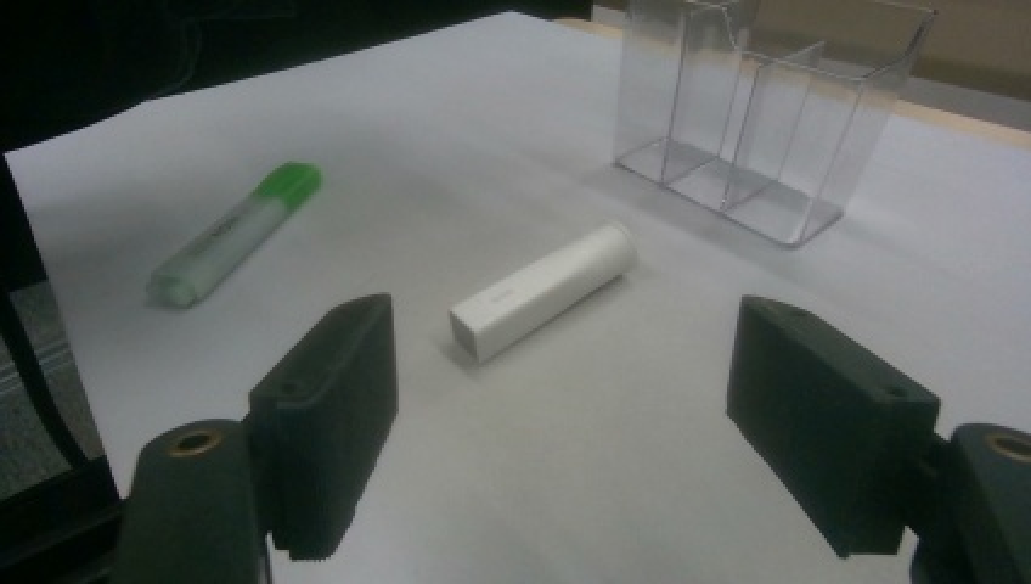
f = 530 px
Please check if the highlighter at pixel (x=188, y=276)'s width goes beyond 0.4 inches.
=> Yes.
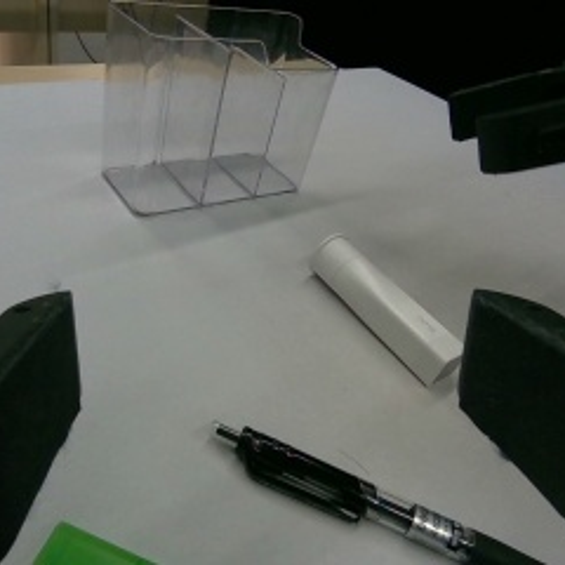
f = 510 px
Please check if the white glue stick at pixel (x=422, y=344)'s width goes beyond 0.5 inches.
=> Yes.
